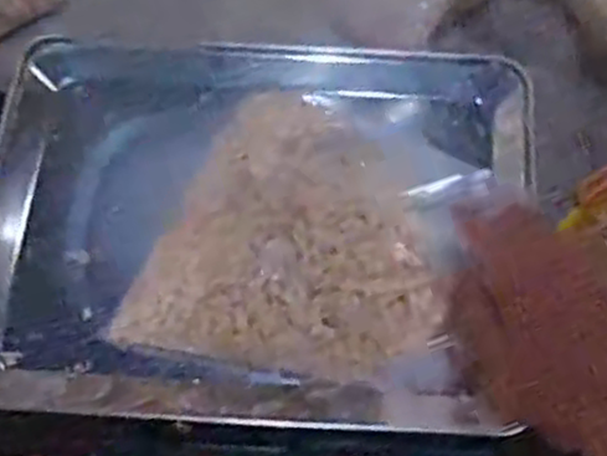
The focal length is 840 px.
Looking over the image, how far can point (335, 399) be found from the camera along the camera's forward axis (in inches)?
18.93

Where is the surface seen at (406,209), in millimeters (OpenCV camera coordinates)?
(62, -11, 496)

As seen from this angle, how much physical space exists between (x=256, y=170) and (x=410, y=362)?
0.142 m

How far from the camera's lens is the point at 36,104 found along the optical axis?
554 mm

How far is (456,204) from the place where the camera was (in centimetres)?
50.0

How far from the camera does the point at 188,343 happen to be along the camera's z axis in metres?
0.467

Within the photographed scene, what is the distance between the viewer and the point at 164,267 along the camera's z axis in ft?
1.555

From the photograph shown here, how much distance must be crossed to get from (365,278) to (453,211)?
0.226 ft

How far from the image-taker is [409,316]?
0.490 metres

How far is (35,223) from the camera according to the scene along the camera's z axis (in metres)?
0.532

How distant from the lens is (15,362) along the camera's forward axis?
49.9 centimetres

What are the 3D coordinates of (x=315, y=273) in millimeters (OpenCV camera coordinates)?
(8, 26, 477)

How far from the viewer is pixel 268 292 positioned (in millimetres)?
461

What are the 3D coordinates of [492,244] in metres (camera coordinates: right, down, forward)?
(0.116, 0.010, 0.502)

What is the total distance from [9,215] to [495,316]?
0.988ft
